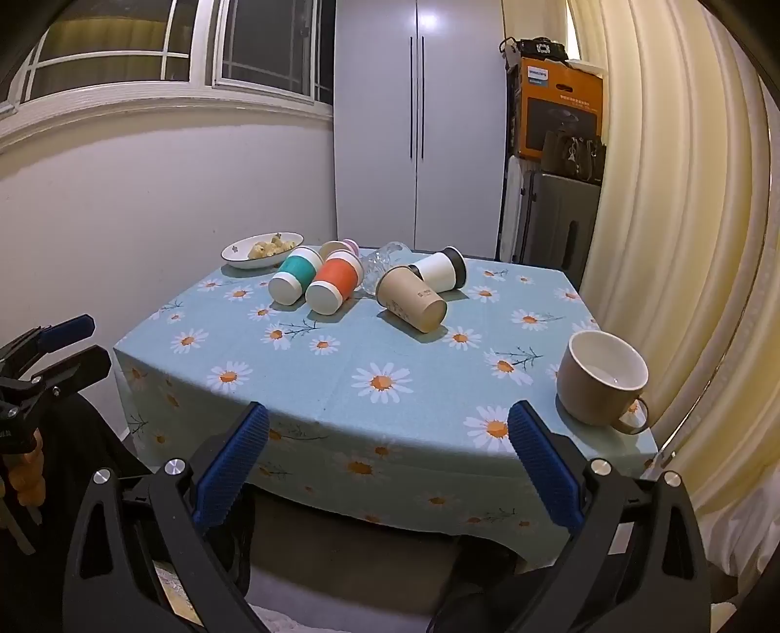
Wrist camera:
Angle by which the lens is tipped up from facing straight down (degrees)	59
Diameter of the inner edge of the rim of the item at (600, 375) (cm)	9
